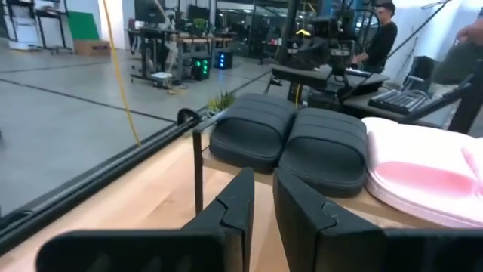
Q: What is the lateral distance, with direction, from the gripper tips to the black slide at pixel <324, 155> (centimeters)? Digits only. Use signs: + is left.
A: -7.7
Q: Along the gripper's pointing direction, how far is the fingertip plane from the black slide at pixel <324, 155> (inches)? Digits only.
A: 5.7
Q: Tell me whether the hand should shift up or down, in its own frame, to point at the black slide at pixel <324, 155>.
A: down
